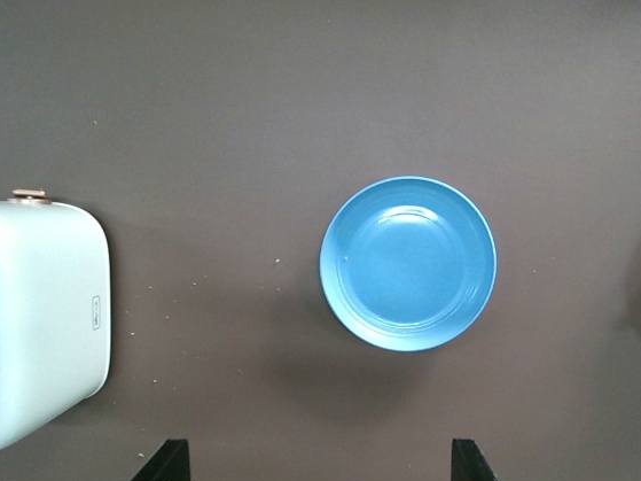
> As seen by the hand camera, should the hand move up or down to line up on the blue plate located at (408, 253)?
up
> How far vertically does the white toaster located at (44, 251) sit from the gripper's forward line, in the gripper's own frame in millimeters? Digits only. Positive means down.
-67
> In this wrist-cam shot, is the white toaster right of the fingers? Return a boolean.
false
> Determine the axial distance between the fingertips and the blue plate. (Unit: millimeters) Digits only.
358
